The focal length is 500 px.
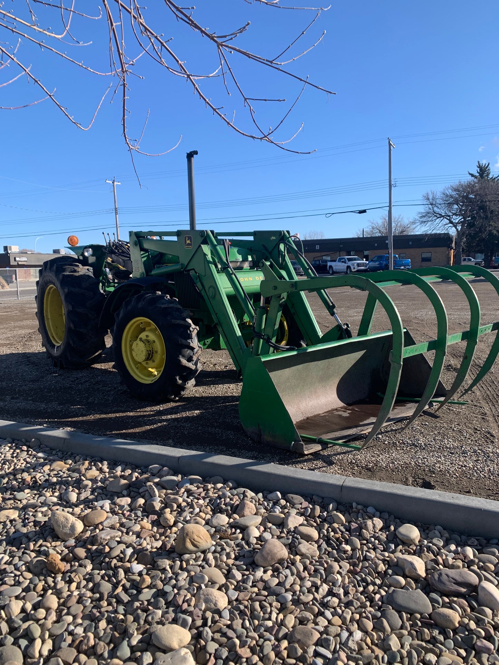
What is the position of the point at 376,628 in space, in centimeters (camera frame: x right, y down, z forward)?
(56, 130, 219)

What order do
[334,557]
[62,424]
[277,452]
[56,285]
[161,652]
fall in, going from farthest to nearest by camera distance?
1. [56,285]
2. [62,424]
3. [277,452]
4. [334,557]
5. [161,652]

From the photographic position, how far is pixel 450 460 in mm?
3889

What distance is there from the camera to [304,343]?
6.09 metres

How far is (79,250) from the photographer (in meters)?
8.45

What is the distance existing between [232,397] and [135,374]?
1165mm

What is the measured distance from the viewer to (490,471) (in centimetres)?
368

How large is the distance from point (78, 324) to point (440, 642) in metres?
5.91

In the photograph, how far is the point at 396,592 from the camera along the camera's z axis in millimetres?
2375

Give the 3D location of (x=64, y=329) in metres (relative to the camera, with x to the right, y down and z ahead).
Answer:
(-2.97, -0.04, 7.96)

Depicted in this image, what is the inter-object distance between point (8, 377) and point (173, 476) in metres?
4.82

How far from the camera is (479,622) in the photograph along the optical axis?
7.27 ft

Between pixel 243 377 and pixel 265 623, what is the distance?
2181mm

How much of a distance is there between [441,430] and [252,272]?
2992mm

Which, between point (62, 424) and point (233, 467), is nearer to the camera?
point (233, 467)

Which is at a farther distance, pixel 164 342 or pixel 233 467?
pixel 164 342

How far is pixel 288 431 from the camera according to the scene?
3.90 metres

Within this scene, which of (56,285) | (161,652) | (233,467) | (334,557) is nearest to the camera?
(161,652)

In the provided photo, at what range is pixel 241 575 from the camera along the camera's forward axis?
2.52m

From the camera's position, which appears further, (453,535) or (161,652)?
(453,535)

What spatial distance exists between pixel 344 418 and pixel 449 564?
212cm

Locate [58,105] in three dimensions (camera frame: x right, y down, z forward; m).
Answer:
(-1.11, -1.32, 2.90)

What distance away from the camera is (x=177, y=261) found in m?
6.59
